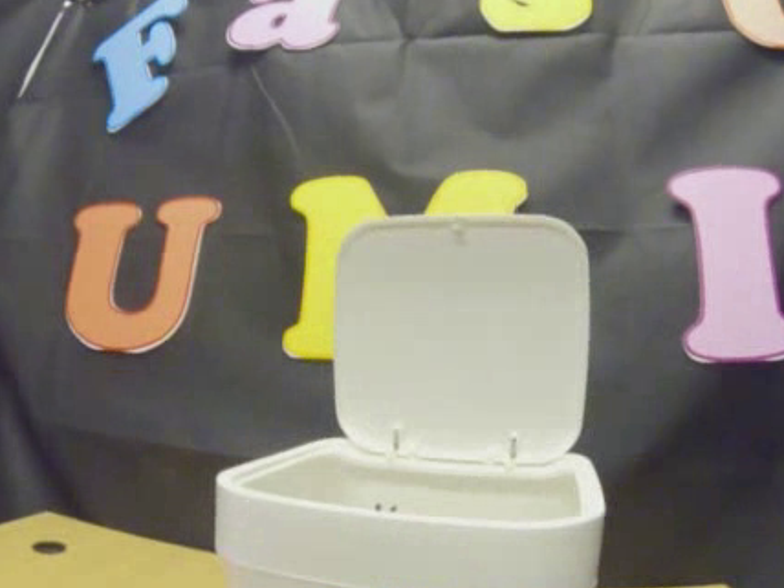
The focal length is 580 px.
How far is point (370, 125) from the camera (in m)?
0.847
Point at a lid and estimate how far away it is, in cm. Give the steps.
Location: (460, 286)
Opposite edges: (334, 338), (588, 338)
Size in pixels = 588 - 334 = 254 px
True size ~ 19.8 cm
Distance = focal length * true size / size in pixels = 580 * 19.8 / 254 = 45.2 cm
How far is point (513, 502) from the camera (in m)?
0.411
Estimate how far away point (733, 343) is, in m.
0.684
